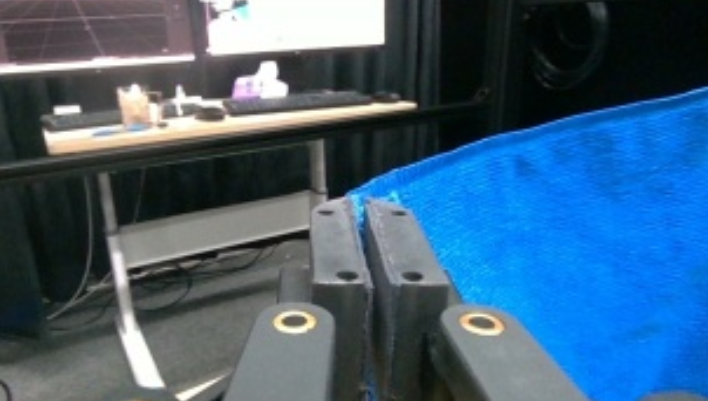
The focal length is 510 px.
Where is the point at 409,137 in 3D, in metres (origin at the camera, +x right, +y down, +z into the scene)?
(0.273, -0.321, 2.646)

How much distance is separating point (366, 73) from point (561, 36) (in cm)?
102.9

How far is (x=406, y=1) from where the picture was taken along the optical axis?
2.40m

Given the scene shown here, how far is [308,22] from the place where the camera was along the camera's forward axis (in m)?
1.70

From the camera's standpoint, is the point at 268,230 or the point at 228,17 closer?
the point at 228,17

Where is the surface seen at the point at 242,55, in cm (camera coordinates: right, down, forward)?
(-36.4, -47.1, 163.9)

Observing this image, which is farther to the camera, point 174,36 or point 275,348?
point 174,36

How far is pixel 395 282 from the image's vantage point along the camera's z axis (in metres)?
0.08

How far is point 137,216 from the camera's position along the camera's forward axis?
75.99 inches

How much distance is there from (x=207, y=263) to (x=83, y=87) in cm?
87.7

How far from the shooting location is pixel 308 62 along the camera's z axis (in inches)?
84.33

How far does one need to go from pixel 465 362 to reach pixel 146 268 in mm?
2214

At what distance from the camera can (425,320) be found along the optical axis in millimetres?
81

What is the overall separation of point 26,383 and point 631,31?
190.3cm

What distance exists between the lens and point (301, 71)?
75.81 inches

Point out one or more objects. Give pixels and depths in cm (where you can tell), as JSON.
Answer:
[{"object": "keyboard", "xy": [303, 102], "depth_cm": 148.7}, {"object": "blue cloth", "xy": [620, 259]}]

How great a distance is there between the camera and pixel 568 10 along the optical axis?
1425 mm

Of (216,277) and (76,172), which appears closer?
(76,172)
